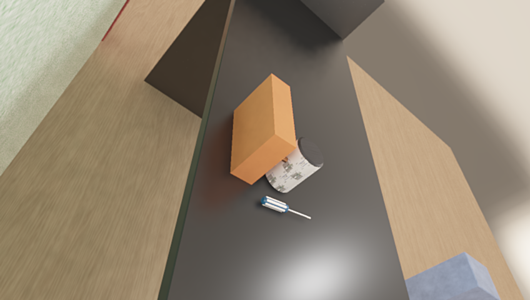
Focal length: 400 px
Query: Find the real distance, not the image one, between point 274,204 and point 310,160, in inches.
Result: approx. 4.5 in
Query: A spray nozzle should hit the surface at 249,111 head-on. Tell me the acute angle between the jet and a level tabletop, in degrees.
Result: approx. 0 deg
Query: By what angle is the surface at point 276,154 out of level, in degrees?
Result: approx. 90 deg
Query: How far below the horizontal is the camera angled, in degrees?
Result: approx. 31 deg
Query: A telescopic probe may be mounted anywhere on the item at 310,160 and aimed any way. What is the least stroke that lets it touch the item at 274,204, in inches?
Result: approx. 1.4 in
